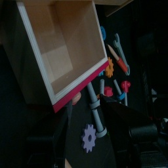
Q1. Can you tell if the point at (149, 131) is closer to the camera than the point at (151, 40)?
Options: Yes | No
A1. Yes

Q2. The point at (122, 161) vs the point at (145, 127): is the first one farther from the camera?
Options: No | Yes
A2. Yes

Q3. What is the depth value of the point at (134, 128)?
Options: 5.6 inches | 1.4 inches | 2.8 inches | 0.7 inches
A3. 2.8 inches

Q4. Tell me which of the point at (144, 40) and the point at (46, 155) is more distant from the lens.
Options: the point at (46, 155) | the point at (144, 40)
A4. the point at (144, 40)

